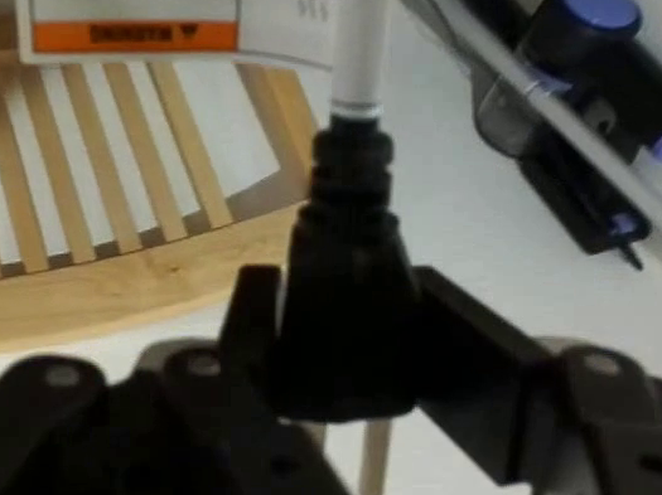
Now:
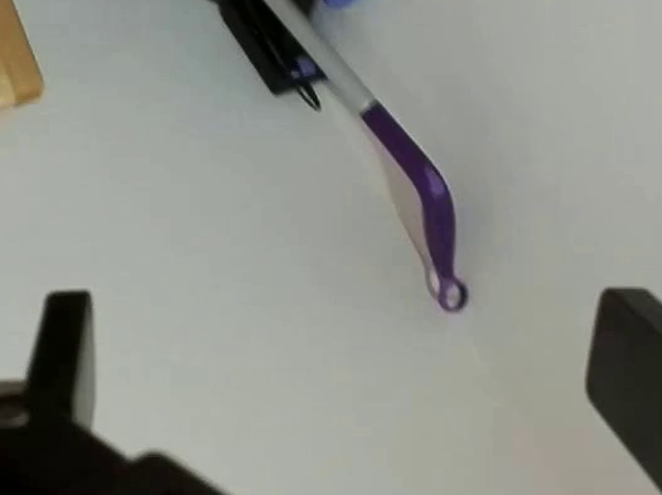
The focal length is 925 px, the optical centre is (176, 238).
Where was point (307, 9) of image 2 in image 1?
[631, 162]
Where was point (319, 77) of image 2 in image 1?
[641, 234]
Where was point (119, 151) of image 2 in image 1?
hidden
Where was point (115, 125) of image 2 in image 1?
hidden
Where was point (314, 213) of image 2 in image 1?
hidden
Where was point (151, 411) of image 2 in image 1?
out of view
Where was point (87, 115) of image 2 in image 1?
hidden
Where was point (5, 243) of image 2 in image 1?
hidden
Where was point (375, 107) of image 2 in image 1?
out of view
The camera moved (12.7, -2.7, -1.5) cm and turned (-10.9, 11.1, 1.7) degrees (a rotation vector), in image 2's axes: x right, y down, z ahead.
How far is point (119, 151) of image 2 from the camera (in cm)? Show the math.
In image 1: hidden, so can't triangulate
Estimated depth ≈ 97.2 cm
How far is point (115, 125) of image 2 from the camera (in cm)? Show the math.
In image 1: hidden, so can't triangulate
Estimated depth ≈ 98.6 cm
